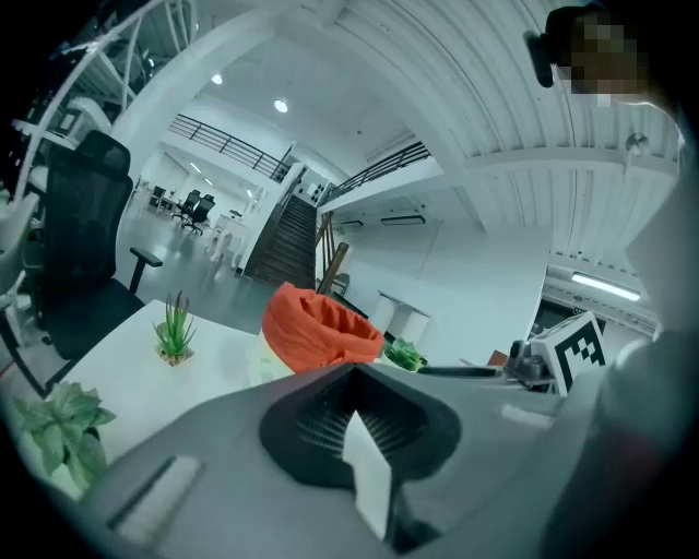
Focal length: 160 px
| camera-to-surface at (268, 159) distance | 4.38 m |
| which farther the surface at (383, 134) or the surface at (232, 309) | the surface at (383, 134) |
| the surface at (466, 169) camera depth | 1.36 m |
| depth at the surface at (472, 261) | 2.17 m |
